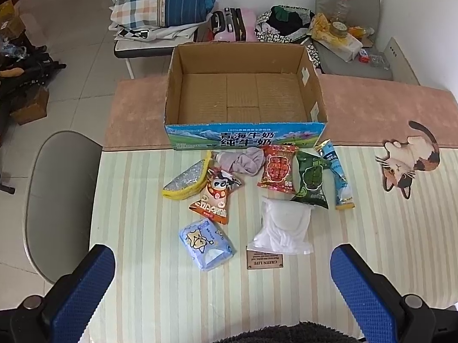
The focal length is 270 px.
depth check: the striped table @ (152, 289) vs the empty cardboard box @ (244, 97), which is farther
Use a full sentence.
Between the striped table @ (152, 289) and the empty cardboard box @ (244, 97), the greater distance from the camera belongs to the empty cardboard box.
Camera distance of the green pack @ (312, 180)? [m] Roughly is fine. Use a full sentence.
The z-distance from the camera to the green pack @ (312, 180) is 0.51m.
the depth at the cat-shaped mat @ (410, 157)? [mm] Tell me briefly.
The cat-shaped mat @ (410, 157) appears at a camera distance of 583mm.
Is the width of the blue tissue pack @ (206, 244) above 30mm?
Yes.
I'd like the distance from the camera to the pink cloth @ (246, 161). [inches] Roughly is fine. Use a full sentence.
The pink cloth @ (246, 161) has a depth from the camera of 21in.
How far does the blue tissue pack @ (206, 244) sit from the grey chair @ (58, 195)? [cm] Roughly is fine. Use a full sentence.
The estimated distance from the blue tissue pack @ (206, 244) to the grey chair @ (58, 195) is 33cm.
